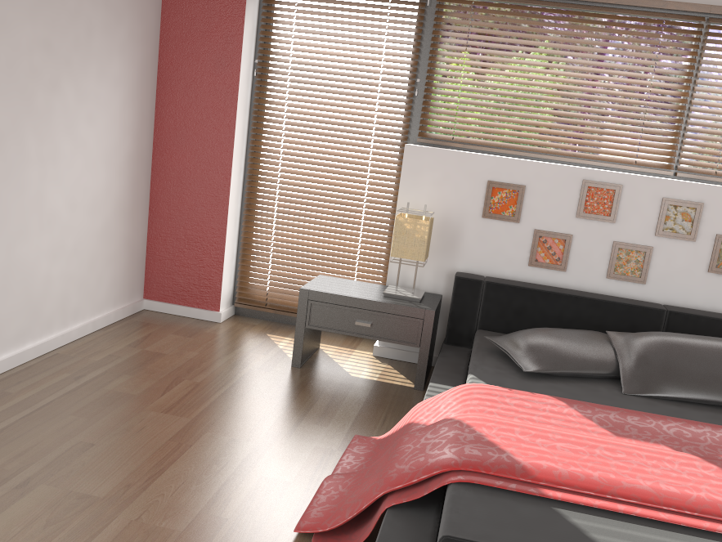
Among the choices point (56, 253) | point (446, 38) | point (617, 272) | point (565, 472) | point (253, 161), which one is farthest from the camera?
point (253, 161)

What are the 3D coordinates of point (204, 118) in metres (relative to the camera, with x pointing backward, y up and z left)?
(-4.22, 0.88, 0.91)

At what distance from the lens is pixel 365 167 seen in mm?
4273

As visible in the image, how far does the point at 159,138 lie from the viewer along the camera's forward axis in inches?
169

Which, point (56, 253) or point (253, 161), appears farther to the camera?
point (253, 161)

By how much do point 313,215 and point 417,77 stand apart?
1006mm

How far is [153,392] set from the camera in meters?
3.22

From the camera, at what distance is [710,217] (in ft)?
12.0

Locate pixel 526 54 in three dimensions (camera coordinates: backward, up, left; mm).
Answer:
(-3990, 1190, -912)

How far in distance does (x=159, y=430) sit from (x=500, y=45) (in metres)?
2.69

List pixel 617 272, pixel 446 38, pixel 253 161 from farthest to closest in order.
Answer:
pixel 253 161, pixel 446 38, pixel 617 272

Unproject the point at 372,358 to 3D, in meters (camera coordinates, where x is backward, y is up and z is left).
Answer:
(-4.08, -0.49, -0.06)

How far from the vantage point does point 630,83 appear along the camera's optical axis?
3952 millimetres

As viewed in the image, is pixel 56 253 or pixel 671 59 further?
pixel 671 59

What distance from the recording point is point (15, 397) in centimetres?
300

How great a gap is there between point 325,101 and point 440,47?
2.37ft

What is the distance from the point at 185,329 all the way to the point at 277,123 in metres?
1.32

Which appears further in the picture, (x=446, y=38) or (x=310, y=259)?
(x=310, y=259)

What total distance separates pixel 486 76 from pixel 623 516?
2.71m

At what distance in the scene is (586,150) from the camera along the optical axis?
13.1 feet

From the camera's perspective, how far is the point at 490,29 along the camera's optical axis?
4050 mm

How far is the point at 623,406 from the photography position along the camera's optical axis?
2874 millimetres

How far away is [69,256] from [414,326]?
1.76m
